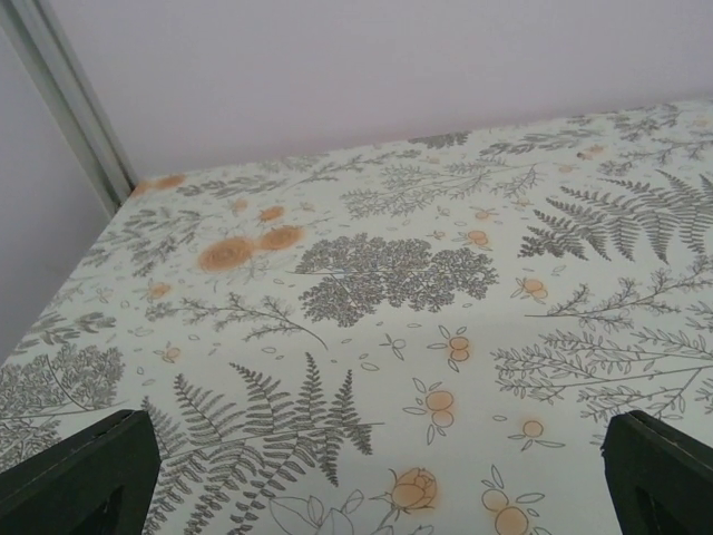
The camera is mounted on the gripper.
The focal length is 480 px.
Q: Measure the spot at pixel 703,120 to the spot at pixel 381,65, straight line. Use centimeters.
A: approximately 27.7 cm
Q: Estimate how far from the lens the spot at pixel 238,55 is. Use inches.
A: approximately 16.8 in
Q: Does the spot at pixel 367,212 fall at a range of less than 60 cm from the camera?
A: yes
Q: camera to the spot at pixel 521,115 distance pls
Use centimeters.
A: approximately 45.1 cm
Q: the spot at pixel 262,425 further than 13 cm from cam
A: yes
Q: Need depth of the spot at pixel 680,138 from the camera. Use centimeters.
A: approximately 37.6 cm
